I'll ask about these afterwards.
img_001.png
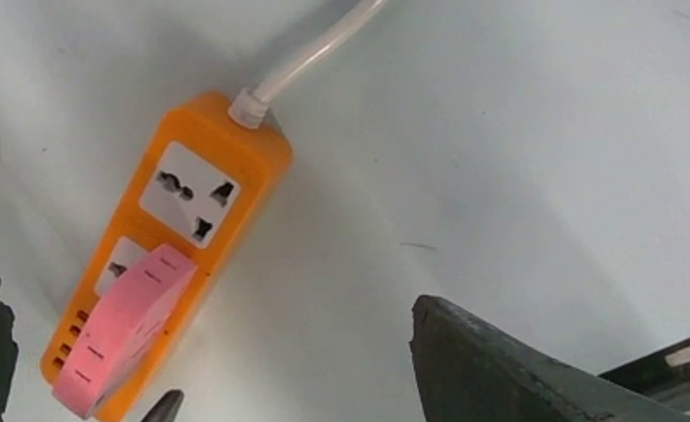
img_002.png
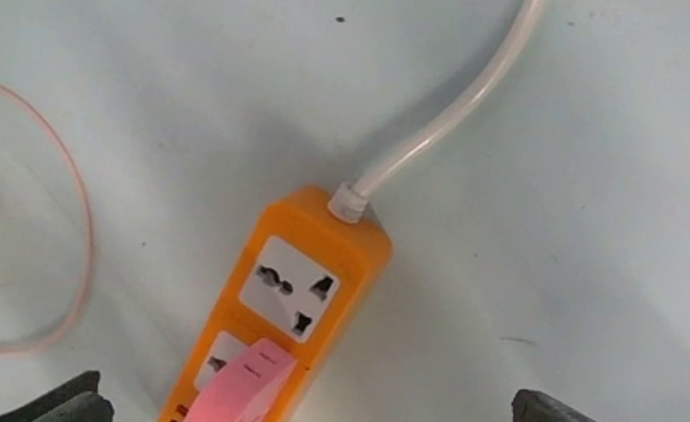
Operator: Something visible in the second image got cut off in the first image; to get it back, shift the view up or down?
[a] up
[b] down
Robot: [a] up
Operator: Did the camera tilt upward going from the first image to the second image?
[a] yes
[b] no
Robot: [a] yes
